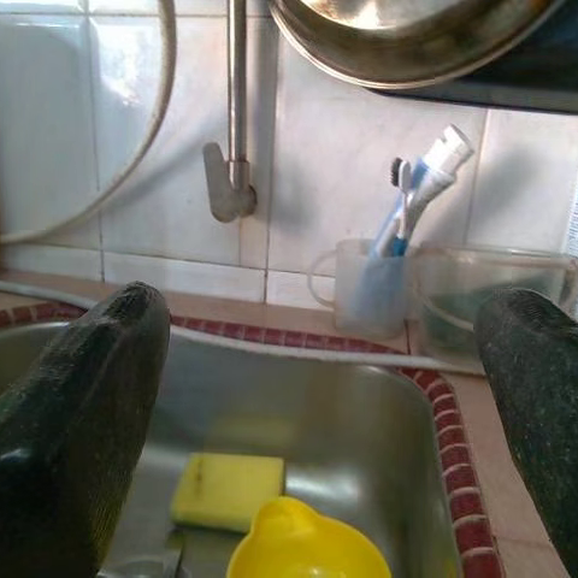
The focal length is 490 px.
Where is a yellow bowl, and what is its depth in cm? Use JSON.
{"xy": [293, 541], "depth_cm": 34.3}
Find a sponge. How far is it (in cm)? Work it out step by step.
Position in the image: (223, 488)
Opposite edges: (224, 528), (231, 455)
Size in pixels = sqrt((231 - 224)^2 + (528 - 455)^2) = 73 px
Real size: about 6.5 cm
Depth = focal length * real size / size in pixels = 490 * 6.5 / 73 = 43.6 cm
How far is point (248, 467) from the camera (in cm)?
43.8
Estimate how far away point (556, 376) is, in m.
0.074
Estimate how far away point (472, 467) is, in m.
0.274
